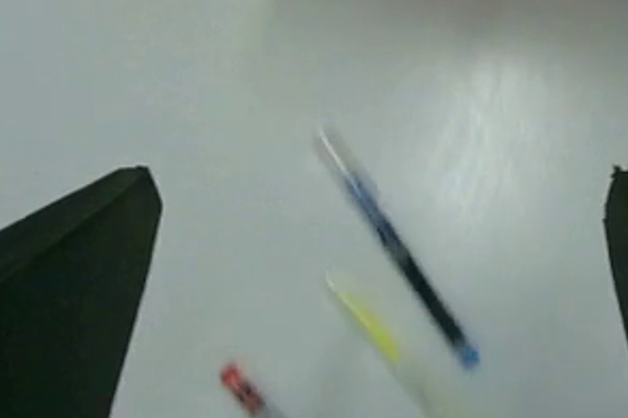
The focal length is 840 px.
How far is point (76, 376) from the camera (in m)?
0.11
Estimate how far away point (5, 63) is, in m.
0.48
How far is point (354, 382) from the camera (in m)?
0.42
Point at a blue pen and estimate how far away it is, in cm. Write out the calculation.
Pixel: (397, 269)
Edge pixels: (320, 131), (475, 365)
Apparent size = sqrt((475 - 320)^2 + (365 - 131)^2) = 281 px
True size ≈ 14.5 cm
Distance = focal length * true size / apparent size = 840 * 14.5 / 281 = 43.3 cm
